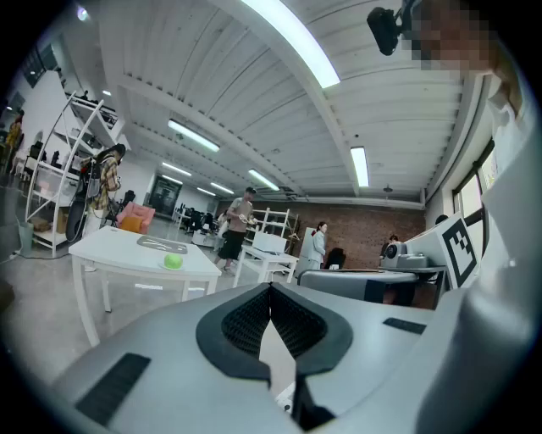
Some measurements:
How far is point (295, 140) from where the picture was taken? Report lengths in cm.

234.3 cm

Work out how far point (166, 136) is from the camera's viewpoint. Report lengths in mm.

2860 mm

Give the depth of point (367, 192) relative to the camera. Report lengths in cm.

328.0 cm

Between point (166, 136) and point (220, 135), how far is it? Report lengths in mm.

2257 mm

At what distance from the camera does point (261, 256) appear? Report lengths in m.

1.672 m

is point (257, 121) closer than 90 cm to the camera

Nope

